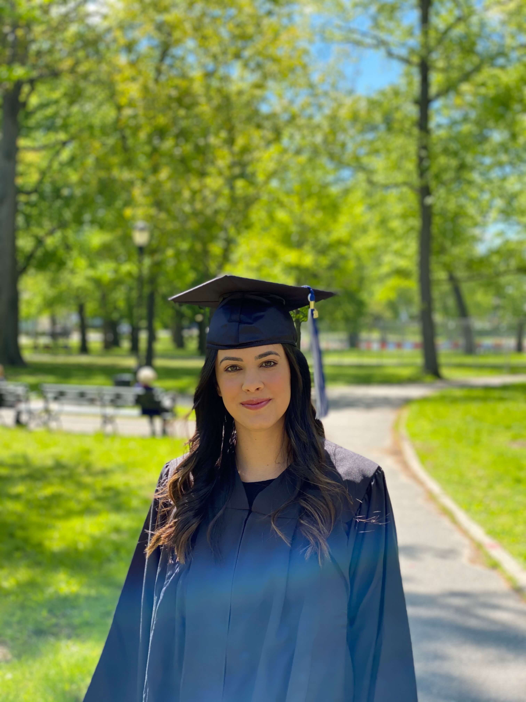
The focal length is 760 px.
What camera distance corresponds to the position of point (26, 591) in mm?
5496

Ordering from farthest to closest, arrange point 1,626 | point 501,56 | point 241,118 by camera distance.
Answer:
point 501,56
point 241,118
point 1,626

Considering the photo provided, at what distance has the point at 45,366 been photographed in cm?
3053

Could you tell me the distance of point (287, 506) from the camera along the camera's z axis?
84.7 inches

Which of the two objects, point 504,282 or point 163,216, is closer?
point 163,216

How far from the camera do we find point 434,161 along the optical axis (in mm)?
24250

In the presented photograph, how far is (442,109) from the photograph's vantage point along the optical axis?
25297 millimetres

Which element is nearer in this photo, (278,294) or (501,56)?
(278,294)

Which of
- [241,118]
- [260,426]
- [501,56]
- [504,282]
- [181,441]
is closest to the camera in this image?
[260,426]

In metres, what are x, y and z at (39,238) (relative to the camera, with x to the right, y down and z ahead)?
(-9.36, -4.73, 31.73)

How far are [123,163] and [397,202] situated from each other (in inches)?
456

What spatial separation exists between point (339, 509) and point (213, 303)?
83cm

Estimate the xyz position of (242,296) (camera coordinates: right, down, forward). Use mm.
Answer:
(-64, -176, 2422)

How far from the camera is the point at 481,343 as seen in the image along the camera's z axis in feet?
135

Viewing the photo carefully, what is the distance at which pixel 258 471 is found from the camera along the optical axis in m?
2.31

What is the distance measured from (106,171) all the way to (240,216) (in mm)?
6344

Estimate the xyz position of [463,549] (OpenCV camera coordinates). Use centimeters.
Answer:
(184, 182, 696)

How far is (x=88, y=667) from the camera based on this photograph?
14.0 ft

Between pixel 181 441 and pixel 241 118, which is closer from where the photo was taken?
pixel 181 441

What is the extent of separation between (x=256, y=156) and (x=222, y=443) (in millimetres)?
16876

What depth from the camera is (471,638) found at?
16.2 ft

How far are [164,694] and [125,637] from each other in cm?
25

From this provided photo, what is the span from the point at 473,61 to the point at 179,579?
23904 millimetres
